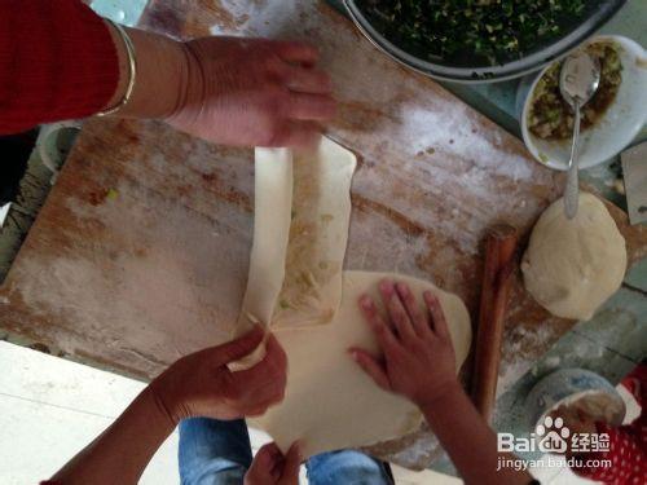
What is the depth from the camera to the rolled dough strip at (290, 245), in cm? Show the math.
Edges: (322, 136), (305, 326)
Physical size parallel to the image plane ≈ 32.4 cm
Size in the image = √((322 - 305)² + (326 - 136)²) = 191 px
Focal length ≈ 550 px
Distance = focal length × physical size / size in the image = 550 × 32.4 / 191 = 93.3 cm
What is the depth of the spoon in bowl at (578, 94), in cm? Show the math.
Edges: (592, 56), (565, 214)
Physical size parallel to the image plane ≈ 25.9 cm
Size in the image = √((592 - 565)² + (214 - 56)²) = 160 px
Distance = focal length × physical size / size in the image = 550 × 25.9 / 160 = 89.0 cm
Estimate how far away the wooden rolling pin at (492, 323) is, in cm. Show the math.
Edges: (507, 226), (481, 415)
Physical size parallel to the image plane ≈ 34.9 cm
Size in the image = √((507 - 481)² + (415 - 226)²) = 191 px
Distance = focal length × physical size / size in the image = 550 × 34.9 / 191 = 100.5 cm
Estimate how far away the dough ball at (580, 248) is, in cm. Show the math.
Edges: (581, 191), (581, 320)
Physical size parallel to the image plane ≈ 22.9 cm
Size in the image = 320 - 191 = 129 px
Distance = focal length × physical size / size in the image = 550 × 22.9 / 129 = 97.6 cm
